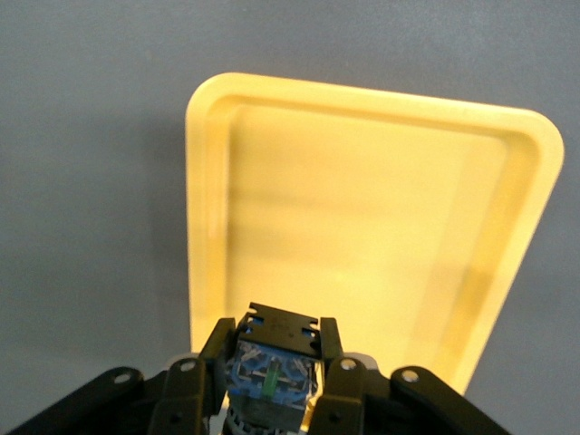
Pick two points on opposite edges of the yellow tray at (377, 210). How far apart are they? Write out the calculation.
Actual span ≈ 26.6 cm
Edge pixels: (187, 211), (523, 255)
Apparent span = sqrt((523 - 187)^2 + (255 - 211)^2) = 339 px
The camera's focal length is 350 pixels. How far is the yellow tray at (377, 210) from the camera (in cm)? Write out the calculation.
Depth = focal length * actual span / apparent span = 350 * 26.6 / 339 = 27.5 cm
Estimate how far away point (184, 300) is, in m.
0.36
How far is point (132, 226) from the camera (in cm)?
33.4
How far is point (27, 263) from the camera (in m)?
0.37
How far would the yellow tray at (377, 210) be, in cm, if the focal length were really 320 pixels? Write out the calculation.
Depth = focal length * actual span / apparent span = 320 * 26.6 / 339 = 25.1 cm
